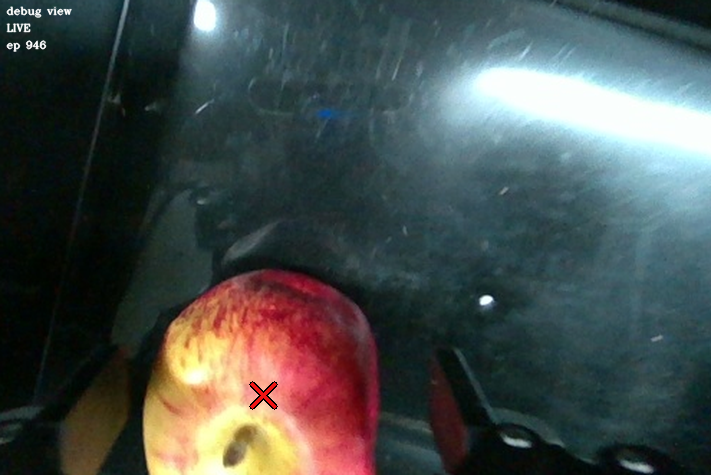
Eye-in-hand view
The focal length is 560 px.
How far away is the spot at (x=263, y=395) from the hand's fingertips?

about 41 millimetres

